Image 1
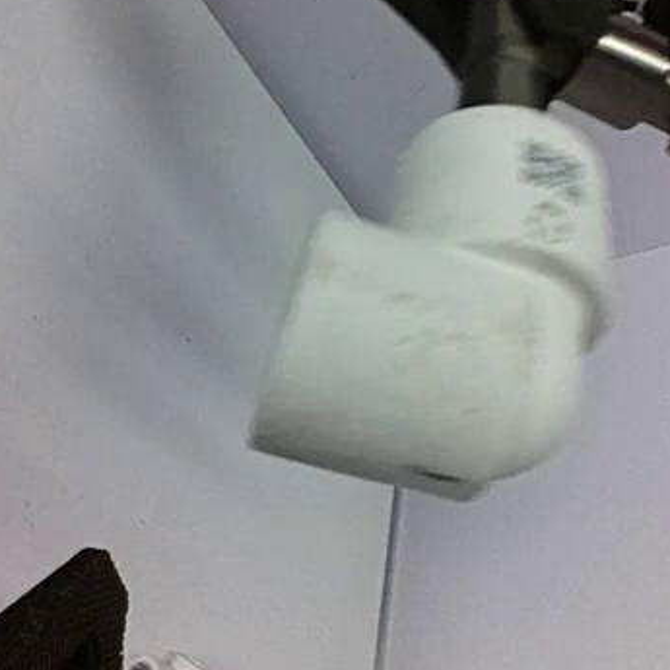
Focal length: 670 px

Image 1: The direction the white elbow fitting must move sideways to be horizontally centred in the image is left.
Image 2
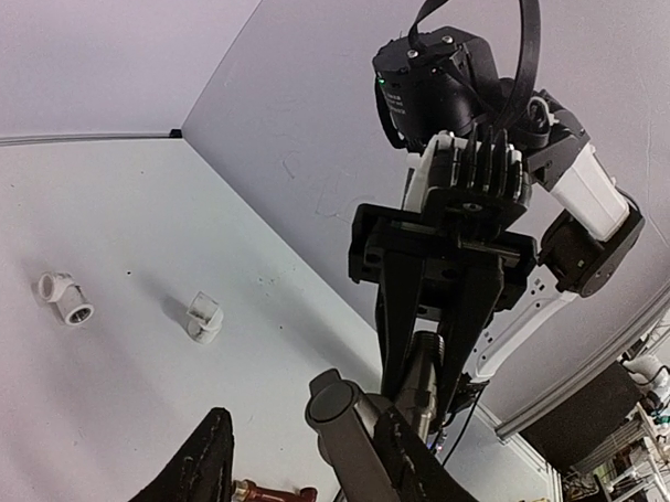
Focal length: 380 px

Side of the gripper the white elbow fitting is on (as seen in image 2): left
